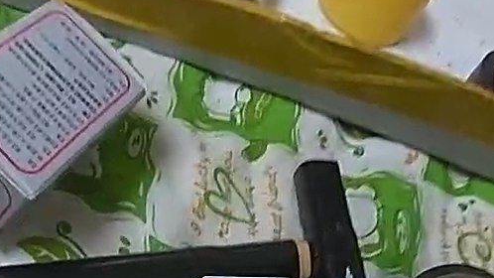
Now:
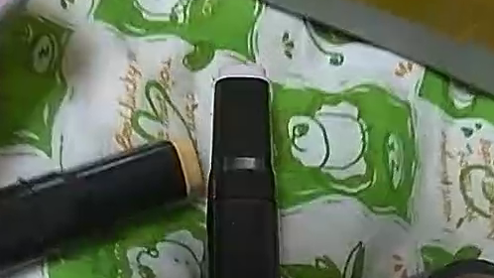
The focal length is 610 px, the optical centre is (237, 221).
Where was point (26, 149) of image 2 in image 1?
[126, 216]
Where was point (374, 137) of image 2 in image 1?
[386, 213]
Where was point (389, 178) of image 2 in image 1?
[397, 245]
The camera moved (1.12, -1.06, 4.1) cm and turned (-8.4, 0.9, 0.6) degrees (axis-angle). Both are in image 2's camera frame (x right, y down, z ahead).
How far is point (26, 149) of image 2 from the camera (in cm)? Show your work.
Match in image 1: (126, 216)
Lens distortion: too large to triangulate
Depth by eye: about 12.2 cm
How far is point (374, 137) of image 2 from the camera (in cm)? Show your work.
Match in image 1: (386, 213)
Lens distortion: small
Corrected for the turn = (386, 213) rotated by (8.4, -0.9, -0.6) degrees = (377, 121)
Disparity in y = 121 - 137 = -16 px
Pixels from centre = 121 - 221 = -100 px
Depth = (focal length * move down - pixels from centre * move ahead) / disparity = (610 * (-1.06) - (-100) * 4.1) / (-16) = (-646.6 - (-410)) / (-16) = -236.6 / (-16) = 14.8 cm
